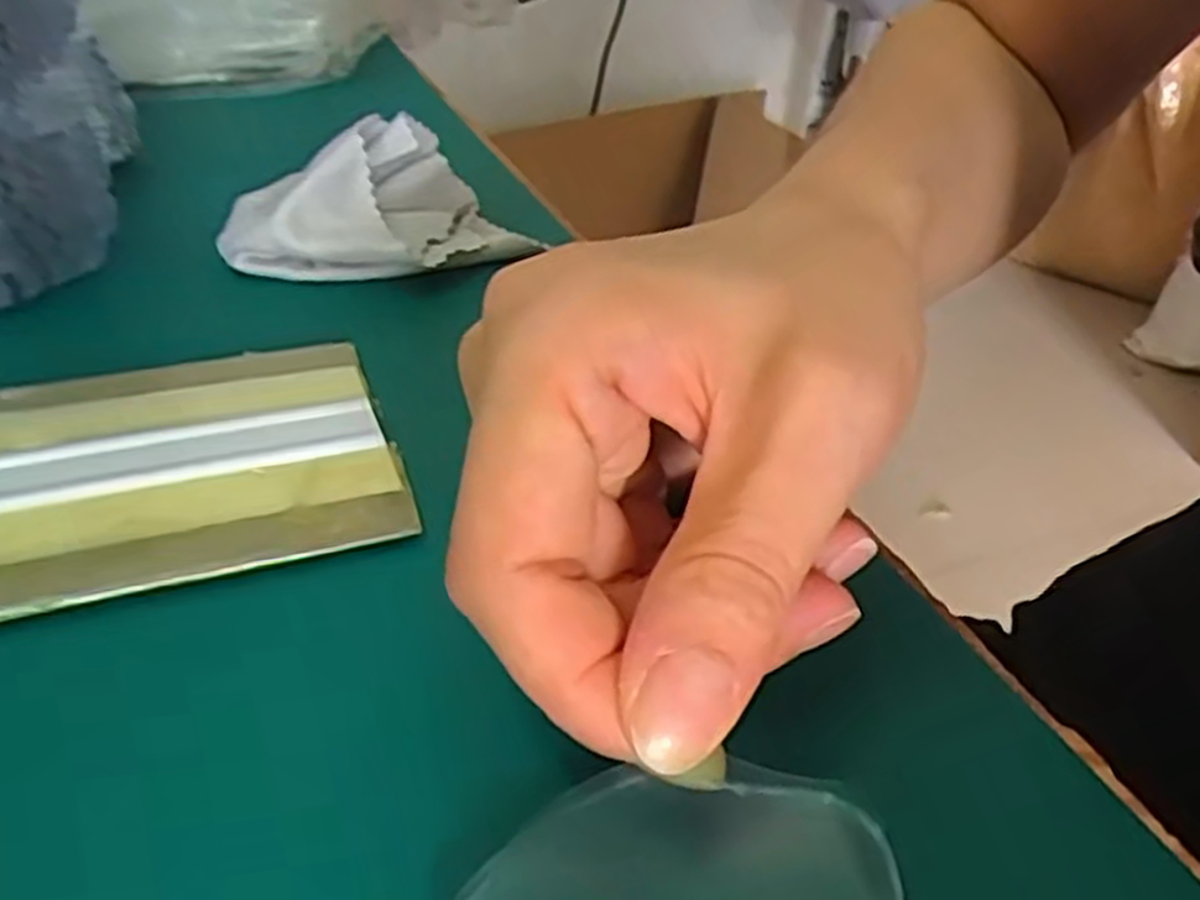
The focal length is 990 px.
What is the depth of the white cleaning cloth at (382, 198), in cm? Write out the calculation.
Edge pixels: (217, 236), (546, 248)
True size: about 9.4 cm
Apparent size = sqrt((546 - 217)^2 + (248 - 236)^2) = 329 px
Distance = focal length * true size / apparent size = 990 * 9.4 / 329 = 28.3 cm
